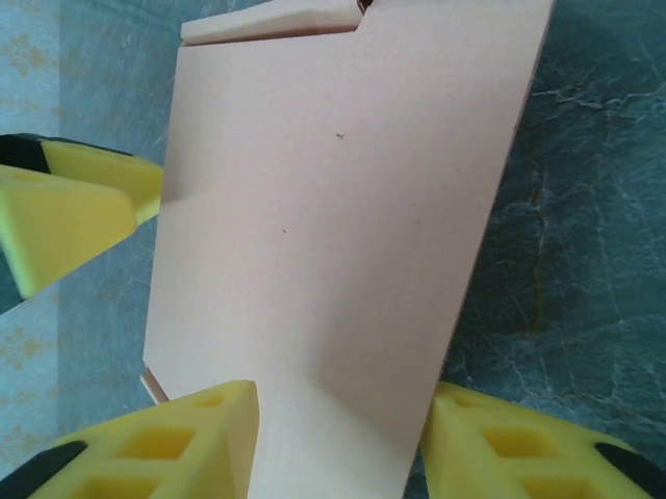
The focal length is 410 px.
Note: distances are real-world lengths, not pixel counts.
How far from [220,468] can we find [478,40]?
0.086 m

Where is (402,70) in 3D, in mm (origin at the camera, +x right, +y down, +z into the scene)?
(13, -36, 83)

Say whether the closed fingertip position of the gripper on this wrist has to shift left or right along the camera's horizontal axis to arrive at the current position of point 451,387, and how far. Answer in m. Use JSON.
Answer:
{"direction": "right", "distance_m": 0.024}

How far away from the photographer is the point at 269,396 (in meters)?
0.117

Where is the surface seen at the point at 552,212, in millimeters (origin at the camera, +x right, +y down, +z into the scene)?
(53, -8, 99)

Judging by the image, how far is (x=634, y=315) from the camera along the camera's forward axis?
8.7 cm

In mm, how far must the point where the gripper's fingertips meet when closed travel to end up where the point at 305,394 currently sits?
15

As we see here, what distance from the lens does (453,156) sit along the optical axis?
76mm

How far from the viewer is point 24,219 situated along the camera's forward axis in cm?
11.5

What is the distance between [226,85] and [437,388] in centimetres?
11.3

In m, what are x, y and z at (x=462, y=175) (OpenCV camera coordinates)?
(0.023, -0.013, 0.075)

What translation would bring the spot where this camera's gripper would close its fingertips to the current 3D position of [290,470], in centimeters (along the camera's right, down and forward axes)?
(-1.3, 2.6, 1.6)

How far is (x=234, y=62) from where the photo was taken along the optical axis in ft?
0.430

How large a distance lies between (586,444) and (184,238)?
0.141 meters

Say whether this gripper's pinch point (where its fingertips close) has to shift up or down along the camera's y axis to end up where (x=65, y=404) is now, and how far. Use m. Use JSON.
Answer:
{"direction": "down", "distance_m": 0.167}

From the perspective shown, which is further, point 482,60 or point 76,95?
point 76,95

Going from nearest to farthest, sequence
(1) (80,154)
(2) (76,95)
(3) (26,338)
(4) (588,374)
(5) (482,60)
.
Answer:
(5) (482,60) → (4) (588,374) → (1) (80,154) → (2) (76,95) → (3) (26,338)

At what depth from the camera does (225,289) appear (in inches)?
5.38

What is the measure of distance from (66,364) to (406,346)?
566 mm

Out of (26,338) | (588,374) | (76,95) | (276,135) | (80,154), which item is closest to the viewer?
(588,374)

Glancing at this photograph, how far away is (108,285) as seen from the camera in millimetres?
373

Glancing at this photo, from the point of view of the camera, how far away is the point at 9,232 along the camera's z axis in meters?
0.113

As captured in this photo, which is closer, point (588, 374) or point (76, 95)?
point (588, 374)

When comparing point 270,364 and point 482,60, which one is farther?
point 270,364

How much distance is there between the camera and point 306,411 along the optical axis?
0.104 m

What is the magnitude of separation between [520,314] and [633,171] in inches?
1.64
